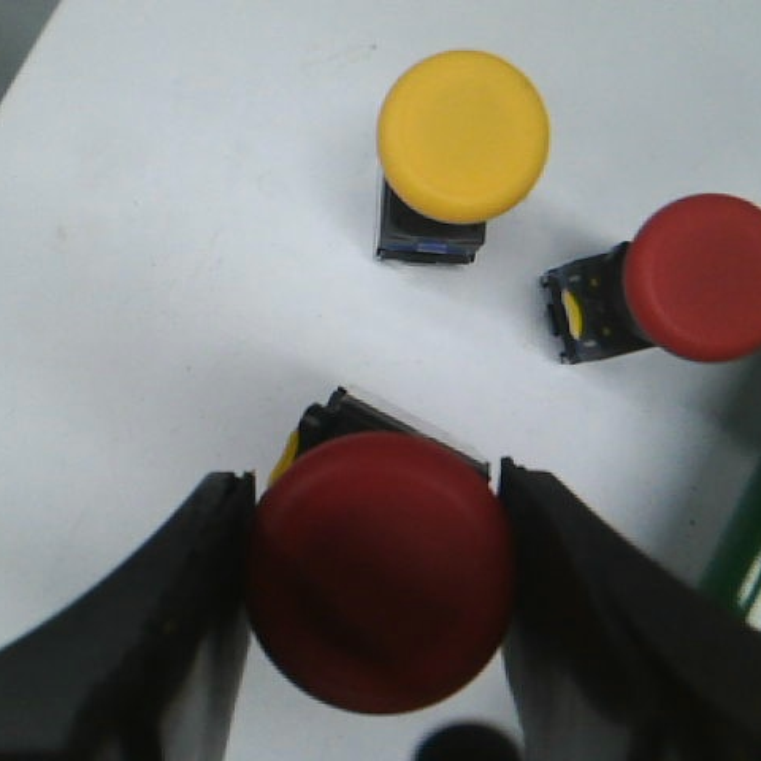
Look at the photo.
(1) With x increasing toward the image's left edge, which of the yellow button at column 462, row 138 or the red button at column 709, row 270 has the larger x?
Solution: the yellow button
(2) After rotating the image a quarter turn to the right, would the red button at column 709, row 270 sit above or below the yellow button at column 462, row 138?
Solution: below
